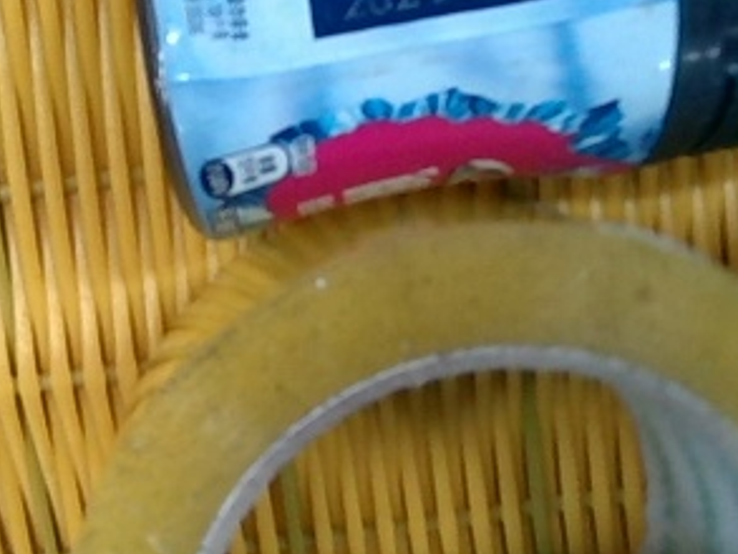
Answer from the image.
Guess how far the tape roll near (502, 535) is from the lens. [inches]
7.0 inches

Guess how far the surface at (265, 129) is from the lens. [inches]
4.5 inches

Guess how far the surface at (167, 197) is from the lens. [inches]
6.3 inches

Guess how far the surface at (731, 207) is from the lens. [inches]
6.4 inches

